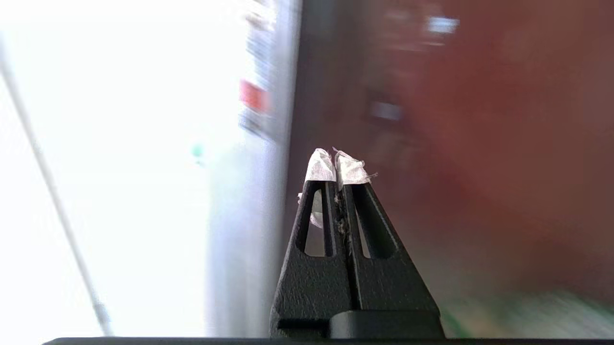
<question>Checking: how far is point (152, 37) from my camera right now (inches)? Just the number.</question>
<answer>18.0</answer>
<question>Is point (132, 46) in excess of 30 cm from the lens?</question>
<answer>yes</answer>
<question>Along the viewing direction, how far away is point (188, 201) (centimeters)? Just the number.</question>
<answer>59.1</answer>
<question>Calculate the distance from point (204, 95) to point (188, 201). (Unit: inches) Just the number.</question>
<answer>8.8</answer>
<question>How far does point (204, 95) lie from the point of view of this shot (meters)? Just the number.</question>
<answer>0.468</answer>
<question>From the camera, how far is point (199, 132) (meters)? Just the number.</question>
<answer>0.502</answer>
